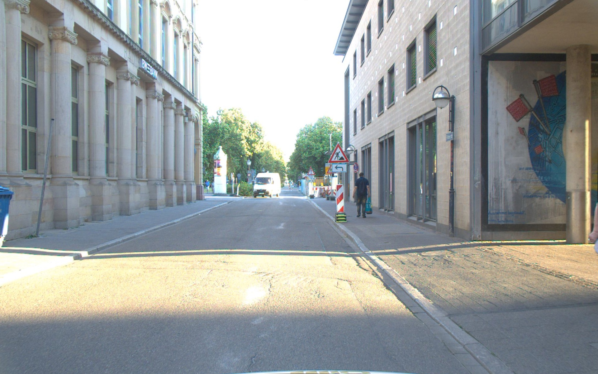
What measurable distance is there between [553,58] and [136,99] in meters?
17.3

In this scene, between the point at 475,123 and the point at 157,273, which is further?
the point at 475,123

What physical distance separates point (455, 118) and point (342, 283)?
268 inches

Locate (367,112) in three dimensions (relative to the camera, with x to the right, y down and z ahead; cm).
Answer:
(358, -382, 2805)

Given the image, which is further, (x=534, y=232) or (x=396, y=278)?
(x=534, y=232)

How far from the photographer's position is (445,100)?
1264cm

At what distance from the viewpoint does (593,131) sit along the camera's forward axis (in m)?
11.9

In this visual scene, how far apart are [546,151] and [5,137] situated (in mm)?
13071

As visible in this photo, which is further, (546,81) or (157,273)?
(546,81)

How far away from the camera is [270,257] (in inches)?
418

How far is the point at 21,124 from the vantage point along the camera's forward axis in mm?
13019

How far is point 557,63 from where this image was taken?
11921 millimetres

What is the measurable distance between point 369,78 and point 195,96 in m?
16.7

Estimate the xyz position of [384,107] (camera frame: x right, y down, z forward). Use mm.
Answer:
(3687, -3330, 22883)

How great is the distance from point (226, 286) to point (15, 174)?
831 cm

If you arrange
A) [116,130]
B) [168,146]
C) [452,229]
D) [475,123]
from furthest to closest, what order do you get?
[168,146], [116,130], [452,229], [475,123]

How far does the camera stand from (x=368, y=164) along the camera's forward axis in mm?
28213

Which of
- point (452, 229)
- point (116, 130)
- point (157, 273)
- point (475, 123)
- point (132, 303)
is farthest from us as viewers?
point (116, 130)

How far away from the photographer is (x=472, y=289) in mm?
7060

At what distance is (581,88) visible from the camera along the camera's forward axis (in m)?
11.2

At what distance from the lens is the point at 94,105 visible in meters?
18.6

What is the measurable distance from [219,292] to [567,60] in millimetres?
9424

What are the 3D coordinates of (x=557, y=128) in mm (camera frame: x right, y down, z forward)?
(6013, -1250, 11895)
